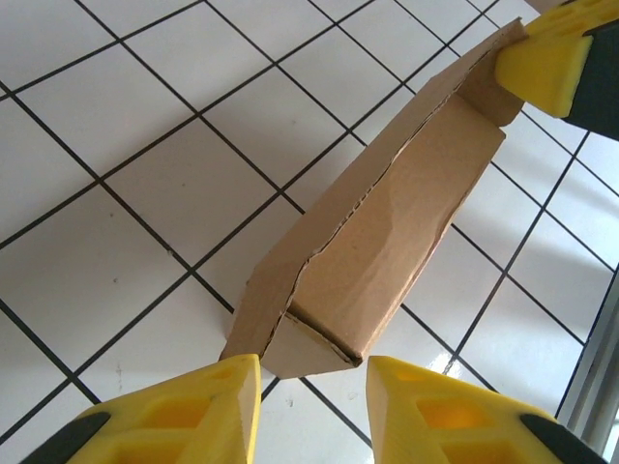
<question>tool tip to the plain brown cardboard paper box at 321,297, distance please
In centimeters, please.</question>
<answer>4.9</answer>
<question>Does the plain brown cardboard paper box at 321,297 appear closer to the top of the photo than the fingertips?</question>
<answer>yes</answer>
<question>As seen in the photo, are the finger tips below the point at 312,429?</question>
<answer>no</answer>
